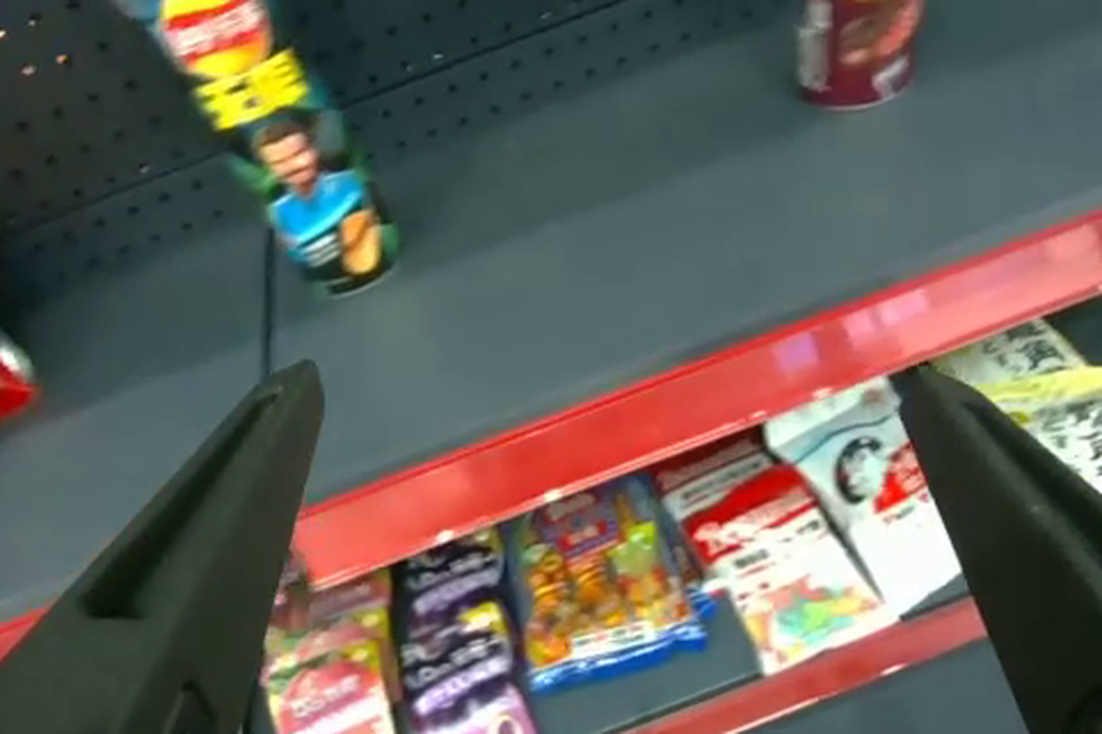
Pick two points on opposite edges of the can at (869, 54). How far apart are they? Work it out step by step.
Physical size ≈ 6.2 cm
Opposite edges: (799, 54), (911, 54)
Size in pixels = 911 - 799 = 112 px
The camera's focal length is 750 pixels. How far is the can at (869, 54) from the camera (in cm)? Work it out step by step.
Depth = focal length · physical size / size in pixels = 750 · 6.2 / 112 = 41.5 cm
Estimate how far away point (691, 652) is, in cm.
67.3
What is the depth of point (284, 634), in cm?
77.5
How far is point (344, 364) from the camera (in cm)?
41.0
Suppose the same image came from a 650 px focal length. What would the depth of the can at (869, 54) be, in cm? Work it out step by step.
Depth = focal length · physical size / size in pixels = 650 · 6.2 / 112 = 36.0 cm
